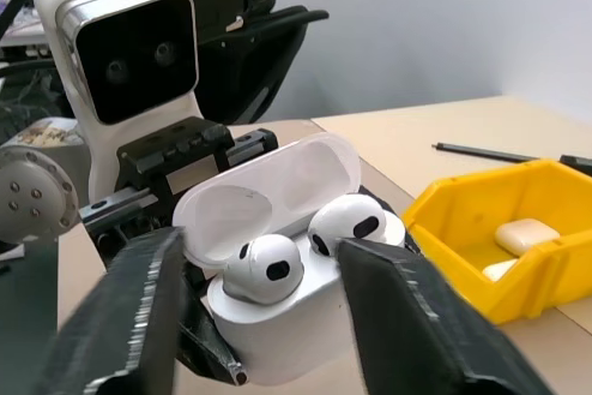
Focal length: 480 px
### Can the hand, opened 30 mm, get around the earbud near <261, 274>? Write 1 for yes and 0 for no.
1

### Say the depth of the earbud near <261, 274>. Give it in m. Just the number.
0.11

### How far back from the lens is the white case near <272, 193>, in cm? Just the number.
12

